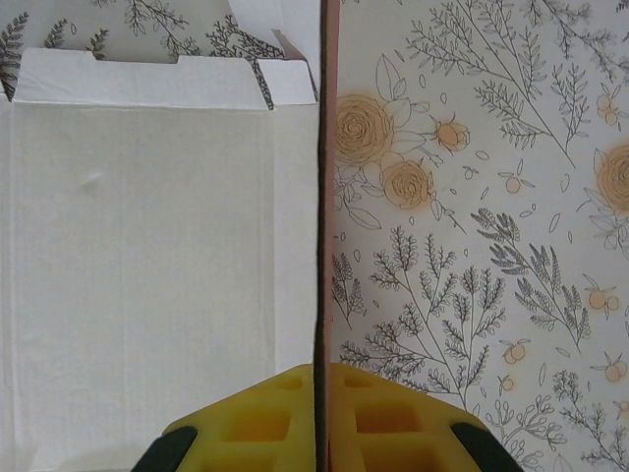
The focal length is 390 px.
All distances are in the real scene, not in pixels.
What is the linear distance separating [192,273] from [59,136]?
0.096 metres

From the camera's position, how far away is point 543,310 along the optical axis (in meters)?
0.229

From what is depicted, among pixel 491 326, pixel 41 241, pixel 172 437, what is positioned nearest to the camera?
pixel 172 437

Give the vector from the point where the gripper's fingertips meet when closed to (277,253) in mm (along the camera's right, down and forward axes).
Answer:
(-23, -26, 115)

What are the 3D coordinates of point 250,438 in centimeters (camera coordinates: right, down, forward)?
(-1.2, 3.7, 6.9)

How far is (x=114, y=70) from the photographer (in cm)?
19.5

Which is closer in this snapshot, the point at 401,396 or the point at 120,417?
the point at 401,396

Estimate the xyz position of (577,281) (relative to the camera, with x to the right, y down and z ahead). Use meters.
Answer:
(0.158, 0.028, 0.231)

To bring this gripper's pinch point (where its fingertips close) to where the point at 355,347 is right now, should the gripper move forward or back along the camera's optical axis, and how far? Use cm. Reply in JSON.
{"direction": "forward", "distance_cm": 12.2}

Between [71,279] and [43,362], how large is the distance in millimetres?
45

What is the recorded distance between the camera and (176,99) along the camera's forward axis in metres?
0.199

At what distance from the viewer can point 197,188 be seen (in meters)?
0.202

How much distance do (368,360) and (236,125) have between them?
14.8cm

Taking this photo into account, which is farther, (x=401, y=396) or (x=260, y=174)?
(x=260, y=174)

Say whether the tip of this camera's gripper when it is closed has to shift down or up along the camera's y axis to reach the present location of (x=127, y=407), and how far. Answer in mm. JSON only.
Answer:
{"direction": "down", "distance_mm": 55}

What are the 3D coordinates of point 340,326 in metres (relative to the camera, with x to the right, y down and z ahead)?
(0.013, 0.050, 0.213)

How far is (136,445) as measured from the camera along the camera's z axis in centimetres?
20.2

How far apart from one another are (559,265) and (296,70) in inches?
7.54

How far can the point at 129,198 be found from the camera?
0.198 metres

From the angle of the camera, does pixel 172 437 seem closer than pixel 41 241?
Yes

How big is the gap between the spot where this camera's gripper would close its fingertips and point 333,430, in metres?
0.029

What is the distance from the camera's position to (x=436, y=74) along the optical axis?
0.710 feet

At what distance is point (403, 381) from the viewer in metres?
0.219

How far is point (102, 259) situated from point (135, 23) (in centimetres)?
12.3

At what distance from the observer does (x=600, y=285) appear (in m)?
0.233

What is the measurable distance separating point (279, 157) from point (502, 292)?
0.151 m

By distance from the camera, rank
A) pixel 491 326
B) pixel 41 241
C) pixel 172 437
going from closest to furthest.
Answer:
pixel 172 437
pixel 41 241
pixel 491 326
